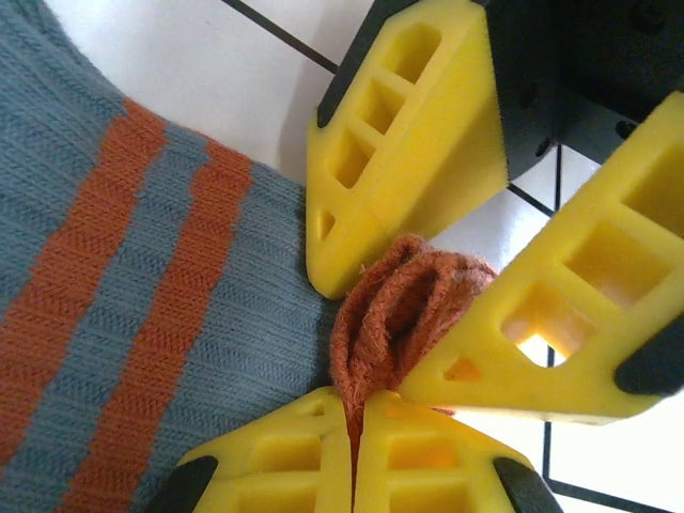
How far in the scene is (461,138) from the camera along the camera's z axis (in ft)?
0.299

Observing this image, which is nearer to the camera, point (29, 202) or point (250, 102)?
point (29, 202)

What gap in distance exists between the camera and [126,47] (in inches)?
3.88

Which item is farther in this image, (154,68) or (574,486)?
(574,486)

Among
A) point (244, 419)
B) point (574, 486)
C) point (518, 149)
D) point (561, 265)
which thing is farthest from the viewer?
point (574, 486)

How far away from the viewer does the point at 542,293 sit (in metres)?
0.063

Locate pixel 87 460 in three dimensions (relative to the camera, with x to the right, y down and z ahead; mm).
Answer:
(-42, 34, 70)

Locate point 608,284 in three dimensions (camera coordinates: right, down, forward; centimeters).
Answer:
(4.2, 0.4, 6.6)

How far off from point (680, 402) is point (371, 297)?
189 millimetres

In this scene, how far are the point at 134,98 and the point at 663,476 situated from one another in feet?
0.761

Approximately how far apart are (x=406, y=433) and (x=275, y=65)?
0.101m

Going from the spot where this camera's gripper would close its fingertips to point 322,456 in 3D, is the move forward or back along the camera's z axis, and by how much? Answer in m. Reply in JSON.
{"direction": "back", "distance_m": 0.029}

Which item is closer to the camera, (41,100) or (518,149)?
(41,100)

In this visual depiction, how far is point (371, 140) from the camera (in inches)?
3.35

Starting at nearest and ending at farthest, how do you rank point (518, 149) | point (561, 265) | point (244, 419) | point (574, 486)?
1. point (561, 265)
2. point (244, 419)
3. point (518, 149)
4. point (574, 486)

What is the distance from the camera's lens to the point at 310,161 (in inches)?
3.78

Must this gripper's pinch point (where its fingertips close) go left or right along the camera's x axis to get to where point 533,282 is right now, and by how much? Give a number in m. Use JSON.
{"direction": "right", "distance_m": 0.027}

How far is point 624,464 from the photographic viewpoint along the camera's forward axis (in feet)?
0.526

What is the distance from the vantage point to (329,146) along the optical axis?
9.2 centimetres

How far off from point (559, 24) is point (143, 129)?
0.295 feet

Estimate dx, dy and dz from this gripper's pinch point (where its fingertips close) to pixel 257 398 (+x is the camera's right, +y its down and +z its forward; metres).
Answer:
(-0.018, -0.006, -0.008)

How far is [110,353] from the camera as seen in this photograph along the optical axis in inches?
2.95

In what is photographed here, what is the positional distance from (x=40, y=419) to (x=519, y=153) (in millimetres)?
120

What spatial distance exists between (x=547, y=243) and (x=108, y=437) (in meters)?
0.078

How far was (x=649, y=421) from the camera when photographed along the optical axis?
0.176 metres

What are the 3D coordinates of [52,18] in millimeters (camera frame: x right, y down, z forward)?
(-59, -49, 86)

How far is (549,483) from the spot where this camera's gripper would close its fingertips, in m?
0.090
